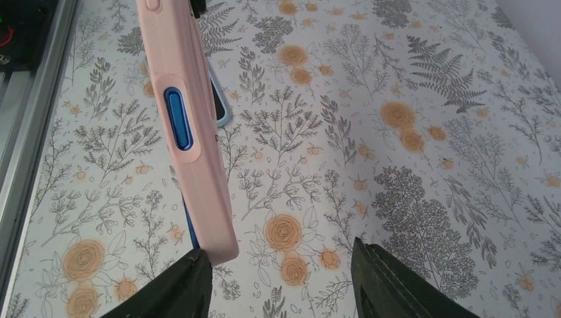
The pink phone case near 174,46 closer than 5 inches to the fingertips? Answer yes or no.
Yes.
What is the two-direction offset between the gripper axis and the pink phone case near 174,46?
1.4 inches left; 2.6 inches up.
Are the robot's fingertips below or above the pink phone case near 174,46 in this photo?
Below.
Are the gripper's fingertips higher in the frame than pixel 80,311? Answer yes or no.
Yes.
